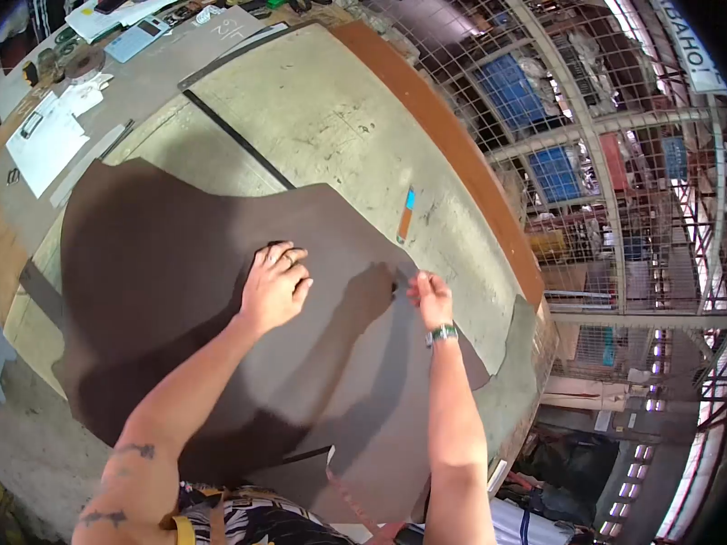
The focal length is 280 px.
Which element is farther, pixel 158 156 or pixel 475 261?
pixel 475 261

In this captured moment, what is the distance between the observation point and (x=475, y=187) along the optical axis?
916mm

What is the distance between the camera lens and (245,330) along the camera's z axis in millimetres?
390

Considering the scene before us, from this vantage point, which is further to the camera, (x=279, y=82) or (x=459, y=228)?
(x=459, y=228)

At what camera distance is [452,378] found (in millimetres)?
406

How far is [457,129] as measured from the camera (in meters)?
0.850

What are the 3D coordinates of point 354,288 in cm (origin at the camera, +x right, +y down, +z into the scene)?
(-1.7, 3.1, 55.7)

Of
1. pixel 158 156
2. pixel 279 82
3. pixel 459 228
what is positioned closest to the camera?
pixel 158 156

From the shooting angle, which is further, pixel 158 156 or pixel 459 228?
pixel 459 228

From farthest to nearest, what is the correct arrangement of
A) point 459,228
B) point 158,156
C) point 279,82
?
point 459,228 → point 279,82 → point 158,156

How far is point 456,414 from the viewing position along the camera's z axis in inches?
14.02

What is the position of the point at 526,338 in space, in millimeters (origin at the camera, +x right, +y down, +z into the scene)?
(757, 294, 1101)

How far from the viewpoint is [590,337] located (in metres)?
1.408

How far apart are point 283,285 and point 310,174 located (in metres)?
0.237

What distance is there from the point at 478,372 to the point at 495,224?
55.1 cm

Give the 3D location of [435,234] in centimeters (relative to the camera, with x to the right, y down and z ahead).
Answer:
(19.3, -10.3, 72.3)

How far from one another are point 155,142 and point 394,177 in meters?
0.530

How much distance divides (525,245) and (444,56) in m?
0.898

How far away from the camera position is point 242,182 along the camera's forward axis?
0.435 meters

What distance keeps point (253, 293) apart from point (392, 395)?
1.348ft

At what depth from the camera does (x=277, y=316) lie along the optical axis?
41.4cm

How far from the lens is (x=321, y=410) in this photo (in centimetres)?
50.6

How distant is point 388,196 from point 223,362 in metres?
0.494
